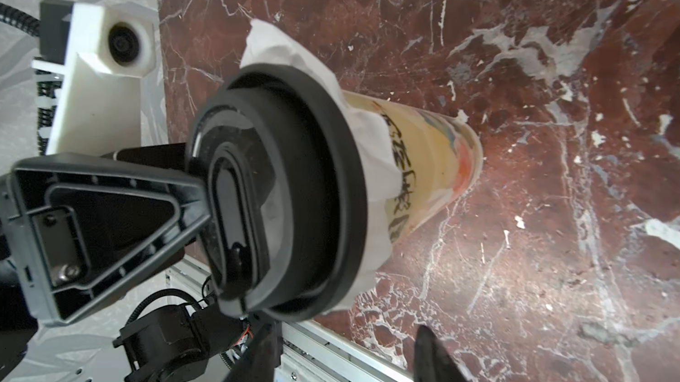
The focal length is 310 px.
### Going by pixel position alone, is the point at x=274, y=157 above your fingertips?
Yes.

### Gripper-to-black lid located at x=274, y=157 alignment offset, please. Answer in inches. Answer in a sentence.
Depth aside, aligning with the black lid needs a move of 0.8 inches to the left and 1.9 inches up.

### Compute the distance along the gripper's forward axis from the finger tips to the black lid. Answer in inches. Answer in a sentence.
Along the gripper's pointing direction, the black lid lies ahead of the fingertips by 0.7 inches.

